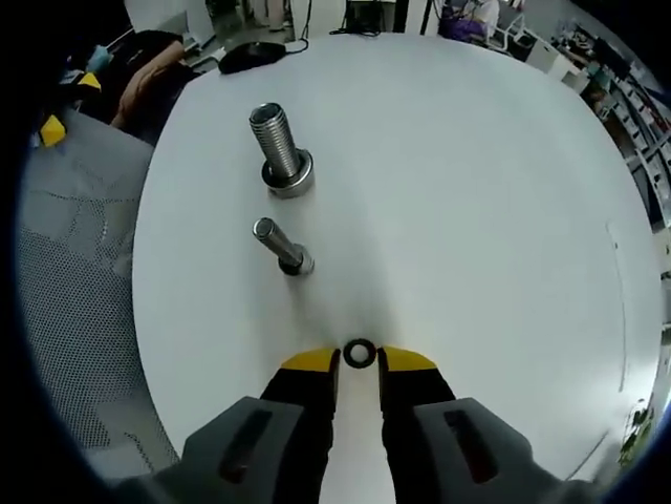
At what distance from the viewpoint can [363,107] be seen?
181 millimetres

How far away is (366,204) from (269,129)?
3.21 inches

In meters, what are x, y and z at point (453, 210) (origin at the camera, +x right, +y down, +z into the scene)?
(0.077, -0.028, 0.149)

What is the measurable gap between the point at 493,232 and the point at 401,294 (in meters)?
0.09

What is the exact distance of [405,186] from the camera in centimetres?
15.4

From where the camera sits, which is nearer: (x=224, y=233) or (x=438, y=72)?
(x=224, y=233)

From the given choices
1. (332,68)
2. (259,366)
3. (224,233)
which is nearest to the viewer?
(259,366)

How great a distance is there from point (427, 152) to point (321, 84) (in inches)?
5.66

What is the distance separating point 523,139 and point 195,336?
0.38 m

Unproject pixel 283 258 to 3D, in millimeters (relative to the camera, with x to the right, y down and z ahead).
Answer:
(-31, 5, 103)

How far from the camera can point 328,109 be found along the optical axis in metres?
0.18

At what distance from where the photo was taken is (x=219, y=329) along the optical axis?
127 millimetres

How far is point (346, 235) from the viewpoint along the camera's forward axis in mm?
144

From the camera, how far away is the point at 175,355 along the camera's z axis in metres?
0.12

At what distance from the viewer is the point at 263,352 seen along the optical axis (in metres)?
0.12

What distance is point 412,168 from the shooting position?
159 millimetres

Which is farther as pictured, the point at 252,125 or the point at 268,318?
the point at 268,318
